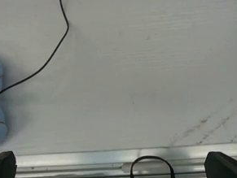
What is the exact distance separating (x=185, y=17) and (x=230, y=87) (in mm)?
109

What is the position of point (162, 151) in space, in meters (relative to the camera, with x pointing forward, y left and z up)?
(0.430, -0.059, -0.085)

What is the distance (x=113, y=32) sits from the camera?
0.441 m

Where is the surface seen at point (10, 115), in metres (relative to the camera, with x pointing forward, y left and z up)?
(0.462, 0.158, -0.039)

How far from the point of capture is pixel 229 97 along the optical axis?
419 millimetres

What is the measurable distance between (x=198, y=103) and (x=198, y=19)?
111mm

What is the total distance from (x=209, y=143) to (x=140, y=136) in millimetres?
91

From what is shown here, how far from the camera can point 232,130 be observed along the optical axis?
1.371 ft

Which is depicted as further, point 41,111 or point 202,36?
point 41,111

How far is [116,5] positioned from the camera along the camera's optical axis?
0.441 metres

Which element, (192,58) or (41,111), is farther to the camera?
(41,111)

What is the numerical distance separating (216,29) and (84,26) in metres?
0.176

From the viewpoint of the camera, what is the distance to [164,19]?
1.417ft

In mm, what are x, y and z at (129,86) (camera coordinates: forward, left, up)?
(438, -14, 3)

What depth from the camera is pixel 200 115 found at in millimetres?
424

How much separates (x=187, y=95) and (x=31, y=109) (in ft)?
0.718

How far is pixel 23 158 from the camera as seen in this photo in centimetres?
45.9

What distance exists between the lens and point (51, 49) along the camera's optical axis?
454 millimetres

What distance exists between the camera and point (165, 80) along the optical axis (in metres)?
0.431

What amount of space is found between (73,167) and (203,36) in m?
0.251

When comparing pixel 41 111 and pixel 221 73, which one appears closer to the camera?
pixel 221 73
